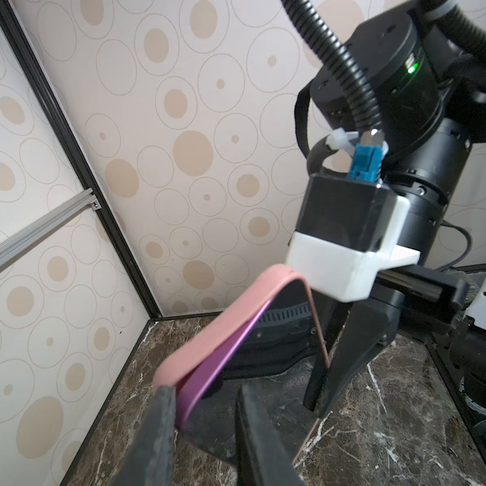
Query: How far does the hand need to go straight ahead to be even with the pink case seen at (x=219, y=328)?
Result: About 0.5 in.
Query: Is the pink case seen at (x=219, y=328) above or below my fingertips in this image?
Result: The pink case seen at (x=219, y=328) appears above the fingertips in the image.
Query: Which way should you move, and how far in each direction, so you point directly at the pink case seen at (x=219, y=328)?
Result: It needs 0.2 in right and 0.7 in up.
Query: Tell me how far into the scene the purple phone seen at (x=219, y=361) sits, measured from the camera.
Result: It's roughly 3.6 in from the lens.
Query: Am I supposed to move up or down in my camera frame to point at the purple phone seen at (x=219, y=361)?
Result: Up, in the image.
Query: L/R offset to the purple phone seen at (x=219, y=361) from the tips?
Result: Roughly 0.2 in right for the purple phone seen at (x=219, y=361).
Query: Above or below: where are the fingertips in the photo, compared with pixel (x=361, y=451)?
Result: The fingertips appear above pixel (x=361, y=451) in the photo.
